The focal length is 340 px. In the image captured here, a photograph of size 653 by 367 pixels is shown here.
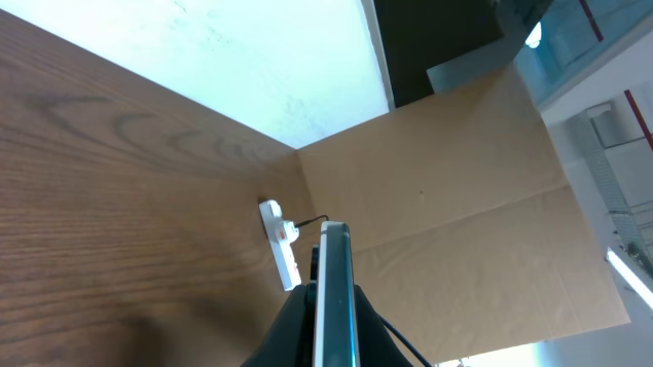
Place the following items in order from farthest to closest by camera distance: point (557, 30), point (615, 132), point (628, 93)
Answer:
point (557, 30) > point (615, 132) > point (628, 93)

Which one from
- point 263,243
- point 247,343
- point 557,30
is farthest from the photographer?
point 557,30

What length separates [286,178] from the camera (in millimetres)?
1016

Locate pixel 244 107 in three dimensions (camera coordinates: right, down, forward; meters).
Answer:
(-0.187, -0.172, 0.759)

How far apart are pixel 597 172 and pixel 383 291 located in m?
2.817

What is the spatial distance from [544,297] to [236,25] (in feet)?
3.478

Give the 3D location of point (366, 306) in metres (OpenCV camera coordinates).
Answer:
(0.009, 0.029, 0.077)

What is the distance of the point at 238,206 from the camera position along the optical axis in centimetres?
68.1

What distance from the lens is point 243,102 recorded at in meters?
0.730

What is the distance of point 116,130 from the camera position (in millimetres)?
439

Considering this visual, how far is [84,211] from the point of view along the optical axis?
0.356 meters

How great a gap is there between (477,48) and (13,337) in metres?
1.213

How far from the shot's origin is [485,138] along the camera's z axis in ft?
3.377

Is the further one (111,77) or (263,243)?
(263,243)

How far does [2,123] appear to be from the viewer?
0.308 meters

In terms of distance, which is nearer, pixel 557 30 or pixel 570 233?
pixel 570 233

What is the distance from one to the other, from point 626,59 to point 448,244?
6.379 ft

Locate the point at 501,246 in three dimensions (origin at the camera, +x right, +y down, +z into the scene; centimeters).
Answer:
(52.8, 19.0, 99.9)

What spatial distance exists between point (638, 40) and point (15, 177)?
8.669 feet

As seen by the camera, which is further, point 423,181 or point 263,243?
point 423,181

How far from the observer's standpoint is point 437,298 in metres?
1.040

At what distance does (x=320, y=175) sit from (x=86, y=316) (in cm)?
90.1

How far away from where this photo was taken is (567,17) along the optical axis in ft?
9.095
